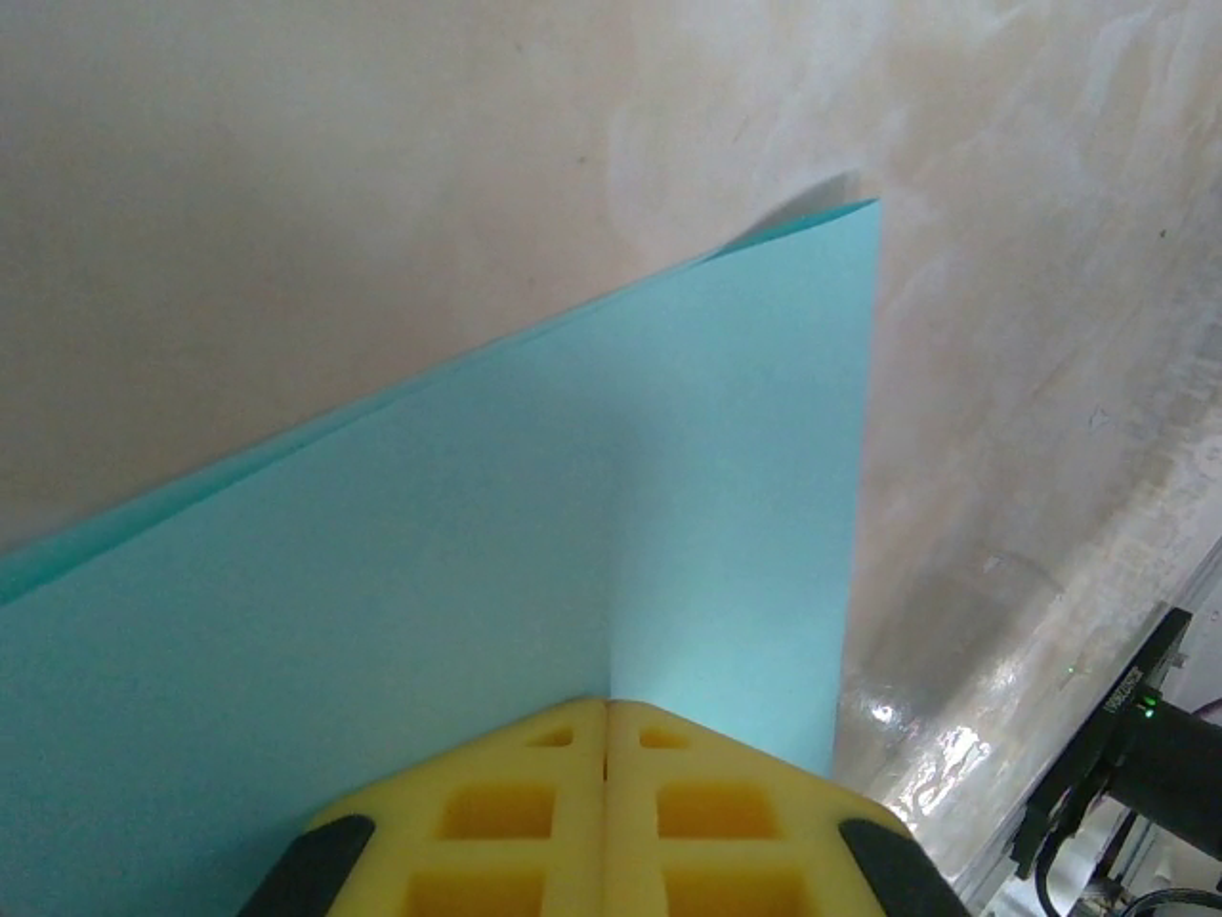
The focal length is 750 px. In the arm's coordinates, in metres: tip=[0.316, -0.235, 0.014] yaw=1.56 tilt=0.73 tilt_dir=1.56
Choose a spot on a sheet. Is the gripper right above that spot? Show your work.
Sheet: at (573, 516)
Where the gripper would land: (596, 732)
Error right in the image ≈ -0.004 m
Error up in the image ≈ 0.033 m
Image right, in the arm's axes = (cos(yaw), sin(yaw)) = (cos(1.56), sin(1.56)) = (0.011, 1.000)
Image up, in the arm's axes = (-sin(yaw), cos(yaw)) = (-1.000, 0.011)
Move = error right × image right + error up × image up = -0.004 × (0.011, 1.000) + 0.033 × (-1.000, 0.011) = (-0.033, -0.004) m
Target = tip + move = (0.316, -0.235) + (-0.033, -0.004) = (0.283, -0.239) m
Distance to move = √((-0.033)² + (-0.004)²) = 0.033 m
Lined up (within 0.02 m)? 0.033 ≥ 0.02, so no
